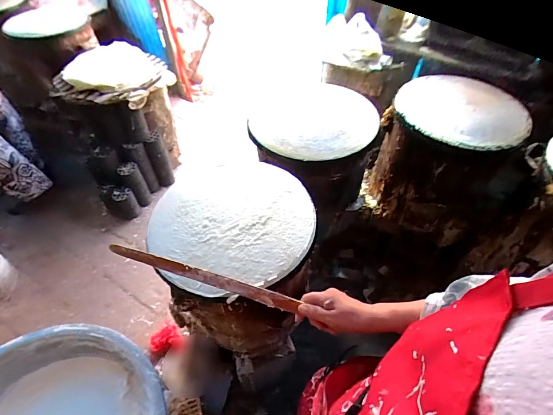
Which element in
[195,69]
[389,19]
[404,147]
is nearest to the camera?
[404,147]

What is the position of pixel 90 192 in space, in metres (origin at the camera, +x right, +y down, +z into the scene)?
(-1.137, -0.090, 2.012)

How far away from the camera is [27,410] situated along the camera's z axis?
74.8cm

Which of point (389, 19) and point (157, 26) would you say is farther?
point (157, 26)

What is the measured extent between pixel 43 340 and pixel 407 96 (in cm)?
128.2

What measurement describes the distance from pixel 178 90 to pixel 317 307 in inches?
91.73

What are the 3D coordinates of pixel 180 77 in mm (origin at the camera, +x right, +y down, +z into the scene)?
(-751, -1011, 2559)

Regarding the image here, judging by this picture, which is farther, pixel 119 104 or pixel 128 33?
pixel 128 33

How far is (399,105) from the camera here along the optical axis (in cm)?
115.6

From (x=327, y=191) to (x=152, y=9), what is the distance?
1.921m

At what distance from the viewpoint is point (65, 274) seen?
1.647 metres

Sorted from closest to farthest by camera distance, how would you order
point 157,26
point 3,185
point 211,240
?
point 211,240
point 3,185
point 157,26

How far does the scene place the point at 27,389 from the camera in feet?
2.534

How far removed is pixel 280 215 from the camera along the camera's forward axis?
0.761 metres

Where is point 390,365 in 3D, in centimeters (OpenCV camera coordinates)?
(11.1, 15.4, 31.9)

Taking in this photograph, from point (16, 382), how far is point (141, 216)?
1.145 meters

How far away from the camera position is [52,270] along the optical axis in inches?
65.42

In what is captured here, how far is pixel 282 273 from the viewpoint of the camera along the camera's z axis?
67.7 centimetres

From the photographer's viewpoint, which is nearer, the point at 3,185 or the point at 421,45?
the point at 421,45

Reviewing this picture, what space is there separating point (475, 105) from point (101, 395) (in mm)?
1374

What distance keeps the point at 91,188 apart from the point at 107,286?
0.717 metres

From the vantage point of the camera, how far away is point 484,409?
207 millimetres

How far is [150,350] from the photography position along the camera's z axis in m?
1.411
